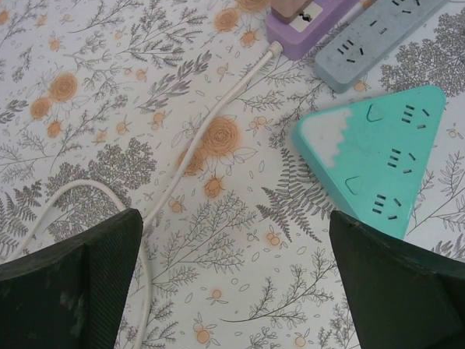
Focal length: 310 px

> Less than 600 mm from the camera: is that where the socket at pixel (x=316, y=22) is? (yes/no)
Yes.
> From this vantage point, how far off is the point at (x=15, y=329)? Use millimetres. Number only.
66
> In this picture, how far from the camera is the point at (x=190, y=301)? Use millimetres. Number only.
307
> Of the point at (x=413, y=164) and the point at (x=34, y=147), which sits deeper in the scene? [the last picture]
point at (x=34, y=147)
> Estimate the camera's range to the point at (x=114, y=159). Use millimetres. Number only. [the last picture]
355
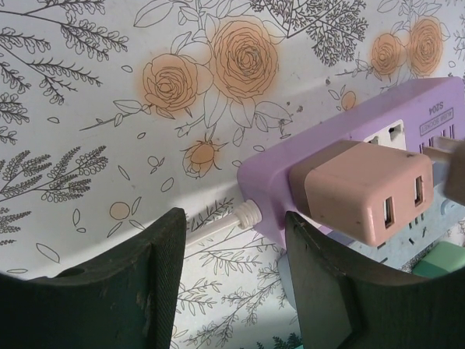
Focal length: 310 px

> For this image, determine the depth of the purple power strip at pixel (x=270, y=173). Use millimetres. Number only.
143
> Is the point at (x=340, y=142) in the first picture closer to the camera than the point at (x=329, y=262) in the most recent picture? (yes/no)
No.
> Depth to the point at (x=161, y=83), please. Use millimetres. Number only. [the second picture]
143
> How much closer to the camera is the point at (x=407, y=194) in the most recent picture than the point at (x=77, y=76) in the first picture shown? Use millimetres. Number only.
272
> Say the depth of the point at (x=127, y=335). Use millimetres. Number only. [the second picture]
74
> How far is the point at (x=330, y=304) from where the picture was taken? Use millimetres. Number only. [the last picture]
76
